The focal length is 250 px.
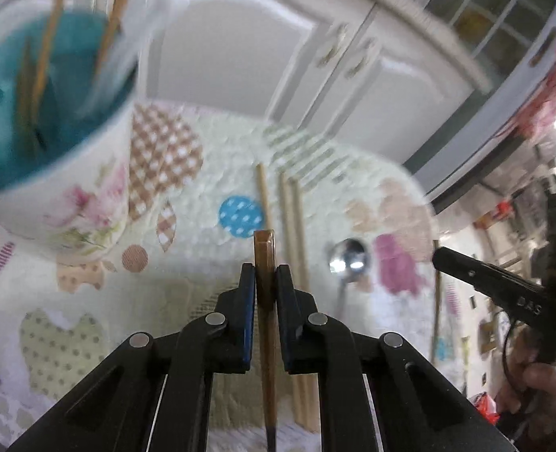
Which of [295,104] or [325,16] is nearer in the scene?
[325,16]

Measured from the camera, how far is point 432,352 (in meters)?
0.22

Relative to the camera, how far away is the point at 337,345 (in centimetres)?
6.8

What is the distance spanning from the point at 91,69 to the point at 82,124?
0.243ft

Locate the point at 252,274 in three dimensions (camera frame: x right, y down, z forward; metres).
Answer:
(-0.011, 0.022, 0.108)

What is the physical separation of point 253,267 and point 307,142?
0.727 feet

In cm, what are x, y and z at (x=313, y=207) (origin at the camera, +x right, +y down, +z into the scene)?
(3.6, -1.9, 24.5)

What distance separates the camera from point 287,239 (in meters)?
0.21

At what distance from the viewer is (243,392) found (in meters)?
0.14

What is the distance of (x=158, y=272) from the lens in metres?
0.16

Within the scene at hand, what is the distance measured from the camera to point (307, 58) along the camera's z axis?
15.43 inches

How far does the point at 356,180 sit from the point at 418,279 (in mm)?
145

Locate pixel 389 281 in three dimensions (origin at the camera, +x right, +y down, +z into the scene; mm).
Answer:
(120, 60, 241)

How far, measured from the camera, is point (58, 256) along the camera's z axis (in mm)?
110

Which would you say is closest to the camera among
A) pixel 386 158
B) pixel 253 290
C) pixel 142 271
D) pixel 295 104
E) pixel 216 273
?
pixel 253 290

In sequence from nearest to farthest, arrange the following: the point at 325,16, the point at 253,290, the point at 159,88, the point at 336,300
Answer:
1. the point at 253,290
2. the point at 336,300
3. the point at 325,16
4. the point at 159,88

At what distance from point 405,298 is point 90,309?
0.29 meters

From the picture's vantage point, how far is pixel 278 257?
20.4 centimetres

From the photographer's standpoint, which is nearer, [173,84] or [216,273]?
[216,273]

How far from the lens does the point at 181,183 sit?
0.656 ft

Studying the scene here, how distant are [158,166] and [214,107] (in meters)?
0.33

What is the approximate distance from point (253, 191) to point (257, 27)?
1.047 feet

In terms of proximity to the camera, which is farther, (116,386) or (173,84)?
(173,84)
